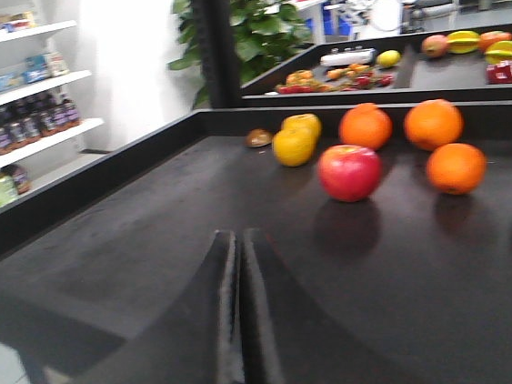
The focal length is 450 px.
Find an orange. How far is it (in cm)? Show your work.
Position in the image: (456, 165)
Endpoints: (456, 143), (456, 194)
Size in pixels = 194 - 143 = 51 px
True size ≈ 7.6 cm
Distance from the camera = focal length * true size / size in pixels = 450 * 7.6 / 51 = 67.1 cm
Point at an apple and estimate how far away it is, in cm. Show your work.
Position in the image: (349, 167)
Endpoints: (317, 173), (381, 173)
Size in pixels = 381 - 317 = 64 px
True size ≈ 9.8 cm
Distance from the camera = focal length * true size / size in pixels = 450 * 9.8 / 64 = 68.9 cm
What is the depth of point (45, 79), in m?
2.686
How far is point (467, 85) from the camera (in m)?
1.176
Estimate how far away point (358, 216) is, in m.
0.682
